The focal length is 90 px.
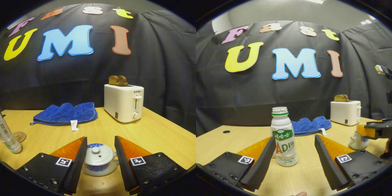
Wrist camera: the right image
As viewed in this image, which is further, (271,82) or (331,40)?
(331,40)

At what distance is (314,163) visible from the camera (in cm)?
19.7

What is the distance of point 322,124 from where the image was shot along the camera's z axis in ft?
1.627

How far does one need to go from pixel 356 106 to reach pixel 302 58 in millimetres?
574

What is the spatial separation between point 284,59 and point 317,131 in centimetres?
61.8

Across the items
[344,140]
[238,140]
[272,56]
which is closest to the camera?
[344,140]

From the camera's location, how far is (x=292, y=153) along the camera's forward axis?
19.3 cm

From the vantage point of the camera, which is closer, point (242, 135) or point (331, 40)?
point (242, 135)

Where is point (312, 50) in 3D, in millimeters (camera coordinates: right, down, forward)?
(175, -497, 674)

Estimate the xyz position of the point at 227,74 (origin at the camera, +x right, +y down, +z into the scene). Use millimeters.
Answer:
(-549, -227, 536)

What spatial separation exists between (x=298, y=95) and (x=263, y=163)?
59.4 cm

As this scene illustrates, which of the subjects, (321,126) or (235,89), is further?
(235,89)

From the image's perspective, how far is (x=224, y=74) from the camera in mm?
529

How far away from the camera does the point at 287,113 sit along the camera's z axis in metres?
0.197

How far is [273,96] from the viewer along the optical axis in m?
0.615

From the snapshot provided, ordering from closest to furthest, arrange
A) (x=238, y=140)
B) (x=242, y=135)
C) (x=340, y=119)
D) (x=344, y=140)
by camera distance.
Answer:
(x=344, y=140)
(x=238, y=140)
(x=242, y=135)
(x=340, y=119)

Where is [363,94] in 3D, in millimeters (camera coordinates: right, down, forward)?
(775, -51, 747)

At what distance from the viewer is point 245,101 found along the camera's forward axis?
574mm

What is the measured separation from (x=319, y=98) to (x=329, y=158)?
0.640 m

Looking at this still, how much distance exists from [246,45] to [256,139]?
0.866m

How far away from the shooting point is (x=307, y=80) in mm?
662

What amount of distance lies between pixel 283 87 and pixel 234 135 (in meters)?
0.510

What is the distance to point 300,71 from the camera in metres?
0.648
